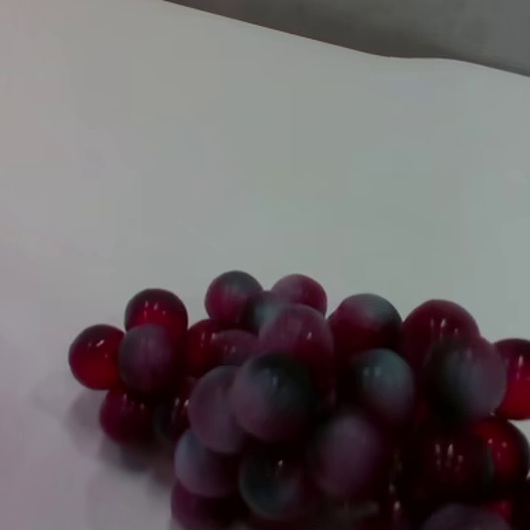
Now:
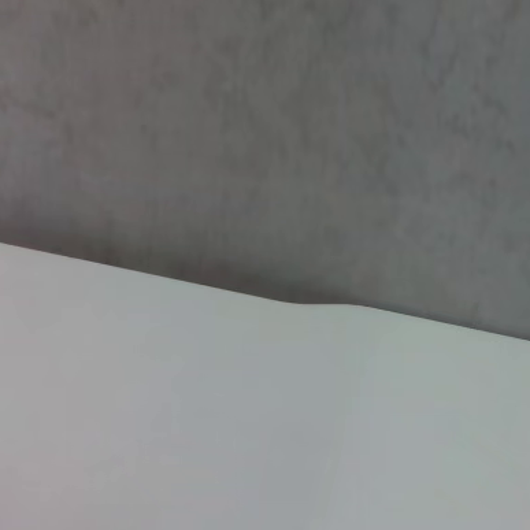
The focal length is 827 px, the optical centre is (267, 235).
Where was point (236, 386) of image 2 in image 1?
[324, 159]
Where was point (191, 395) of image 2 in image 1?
[274, 167]
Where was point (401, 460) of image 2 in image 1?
[518, 254]
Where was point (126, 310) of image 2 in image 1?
[193, 59]
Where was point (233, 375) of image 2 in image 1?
[320, 145]
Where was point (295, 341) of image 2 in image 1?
[387, 104]
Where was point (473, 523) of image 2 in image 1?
out of view
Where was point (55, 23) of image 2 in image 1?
out of view
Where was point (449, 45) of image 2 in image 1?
out of view
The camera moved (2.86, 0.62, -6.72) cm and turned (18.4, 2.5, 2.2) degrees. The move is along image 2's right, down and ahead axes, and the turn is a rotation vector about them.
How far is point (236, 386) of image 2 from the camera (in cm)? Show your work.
Match in image 1: (324, 159)
Lens distortion: small
With the camera's turn undone = (324, 159) rotated by (-18.4, -2.5, -2.2) degrees = (291, 427)
Disparity in x = 291 - 236 = 55 px
Pixels from centre = 291 - 267 = 24 px
Depth = (focal length * move right - pixels from centre * move ahead) / disparity = (827 * 2.86 - 24 * (-6.72)) / 55 = (2365.22 - (-161.28)) / 55 = 2526.5 / 55 = 45.9 cm
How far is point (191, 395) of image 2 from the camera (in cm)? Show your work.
Match in image 1: (274, 167)
Lens distortion: small
With the camera's turn undone = (274, 167) rotated by (-18.4, -2.5, -2.2) degrees = (240, 437)
Disparity in x = 240 - 191 = 49 px
Pixels from centre = 240 - 267 = -27 px
Depth = (focal length * move right - pixels from centre * move ahead) / disparity = (827 * 2.86 - (-27) * (-6.72)) / 49 = (2365.22 - 181.44) / 49 = 2183.78 / 49 = 44.6 cm
